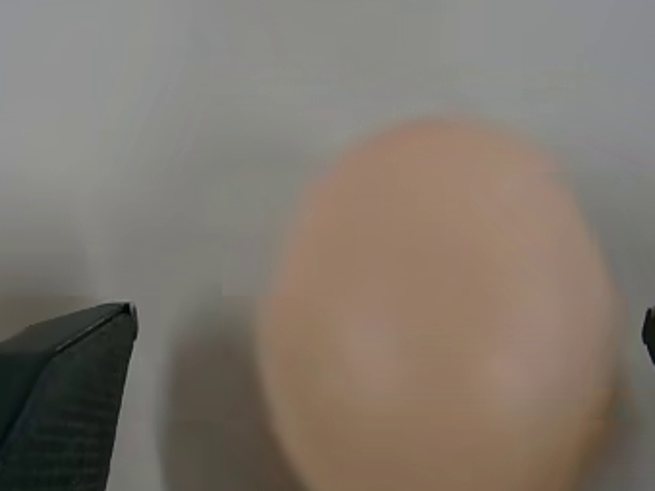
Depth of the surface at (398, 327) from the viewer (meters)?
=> 0.089 m.
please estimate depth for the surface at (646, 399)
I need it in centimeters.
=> 9.5 cm.
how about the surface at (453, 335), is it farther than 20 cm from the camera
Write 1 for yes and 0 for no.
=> 0
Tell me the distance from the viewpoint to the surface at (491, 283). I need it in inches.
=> 3.6 in.
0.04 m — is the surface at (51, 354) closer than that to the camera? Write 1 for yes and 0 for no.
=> 0
